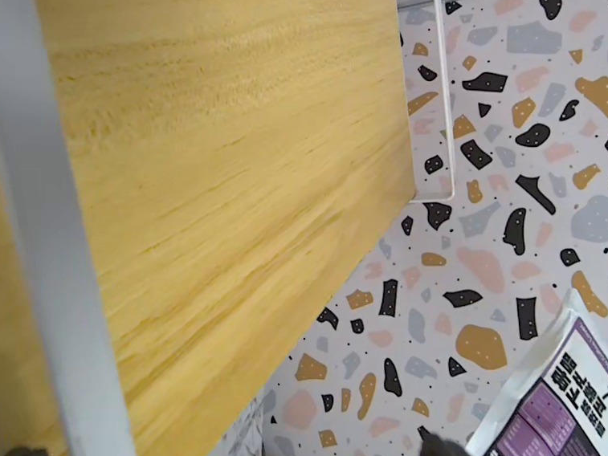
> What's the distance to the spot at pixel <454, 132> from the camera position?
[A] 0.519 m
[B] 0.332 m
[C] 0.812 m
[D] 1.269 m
[C]
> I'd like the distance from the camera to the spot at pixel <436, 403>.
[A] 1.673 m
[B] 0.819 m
[B]
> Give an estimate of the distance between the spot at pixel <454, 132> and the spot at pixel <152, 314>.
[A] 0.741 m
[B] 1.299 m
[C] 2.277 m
[A]
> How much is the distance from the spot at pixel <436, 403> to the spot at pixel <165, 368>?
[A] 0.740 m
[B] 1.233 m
[A]
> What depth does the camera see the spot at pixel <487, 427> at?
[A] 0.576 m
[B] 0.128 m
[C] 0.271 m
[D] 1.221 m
[C]
